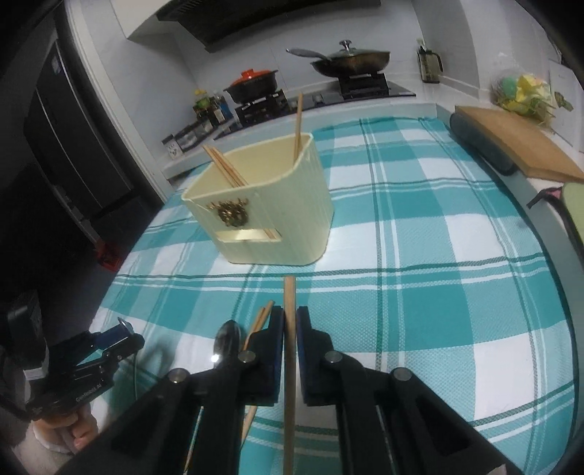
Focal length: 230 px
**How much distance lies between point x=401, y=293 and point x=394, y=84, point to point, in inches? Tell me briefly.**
About 35 inches.

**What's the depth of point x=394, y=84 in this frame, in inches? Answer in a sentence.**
It's roughly 25 inches from the lens.

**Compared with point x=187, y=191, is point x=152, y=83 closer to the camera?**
Nope

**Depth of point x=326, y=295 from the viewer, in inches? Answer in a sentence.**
I'd estimate 9 inches.

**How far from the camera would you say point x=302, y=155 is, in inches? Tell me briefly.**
Roughly 8 inches.

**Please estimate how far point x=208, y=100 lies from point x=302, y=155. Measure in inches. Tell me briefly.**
Straight line: 43 inches.

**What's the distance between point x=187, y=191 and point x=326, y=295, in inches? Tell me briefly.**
Straight line: 9 inches.

